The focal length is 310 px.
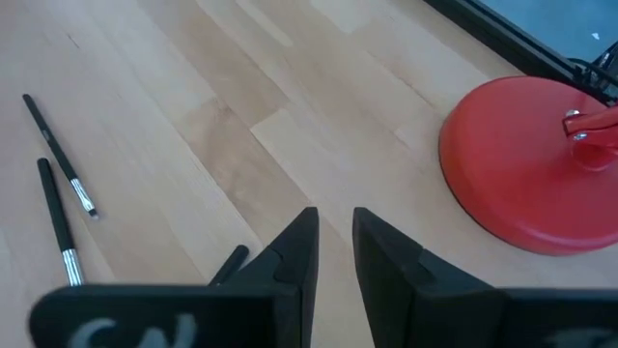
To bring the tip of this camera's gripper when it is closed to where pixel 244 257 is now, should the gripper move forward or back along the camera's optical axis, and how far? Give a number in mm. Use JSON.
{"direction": "forward", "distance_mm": 111}

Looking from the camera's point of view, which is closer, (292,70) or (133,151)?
(133,151)

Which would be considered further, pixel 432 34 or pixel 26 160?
pixel 432 34

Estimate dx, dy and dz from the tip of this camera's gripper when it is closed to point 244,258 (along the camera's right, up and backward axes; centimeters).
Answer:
(-5.6, -4.1, -11.1)

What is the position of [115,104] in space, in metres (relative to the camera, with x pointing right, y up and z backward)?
(-0.172, 0.061, -0.275)

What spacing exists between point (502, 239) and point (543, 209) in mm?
34

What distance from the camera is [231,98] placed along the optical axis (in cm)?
28.1

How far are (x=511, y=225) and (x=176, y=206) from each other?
243mm

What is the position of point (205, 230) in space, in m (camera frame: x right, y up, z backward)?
(-0.077, -0.041, -0.230)

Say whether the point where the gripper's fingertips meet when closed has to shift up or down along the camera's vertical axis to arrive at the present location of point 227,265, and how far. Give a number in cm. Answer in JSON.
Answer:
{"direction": "down", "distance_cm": 4.4}

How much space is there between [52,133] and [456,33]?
387mm

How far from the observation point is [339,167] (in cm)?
25.4

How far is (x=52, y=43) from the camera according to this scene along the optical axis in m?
0.302

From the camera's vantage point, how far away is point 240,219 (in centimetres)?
23.4

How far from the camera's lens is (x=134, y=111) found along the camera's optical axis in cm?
27.2

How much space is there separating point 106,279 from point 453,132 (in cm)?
27.7

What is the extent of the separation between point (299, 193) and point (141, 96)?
17.0cm

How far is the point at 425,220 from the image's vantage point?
237 millimetres

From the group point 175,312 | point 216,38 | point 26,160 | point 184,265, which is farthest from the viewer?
point 216,38

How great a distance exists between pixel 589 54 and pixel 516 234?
224 millimetres

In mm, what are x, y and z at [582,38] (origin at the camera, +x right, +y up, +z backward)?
(277, 138, -315)

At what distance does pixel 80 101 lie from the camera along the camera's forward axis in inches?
10.84

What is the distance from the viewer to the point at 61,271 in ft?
0.709

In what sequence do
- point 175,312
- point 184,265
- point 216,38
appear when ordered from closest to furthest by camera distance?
point 175,312 < point 184,265 < point 216,38

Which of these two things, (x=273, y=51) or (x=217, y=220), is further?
(x=273, y=51)

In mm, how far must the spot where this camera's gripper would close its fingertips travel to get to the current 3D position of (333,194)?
135

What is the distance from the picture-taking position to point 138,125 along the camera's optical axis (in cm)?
26.7
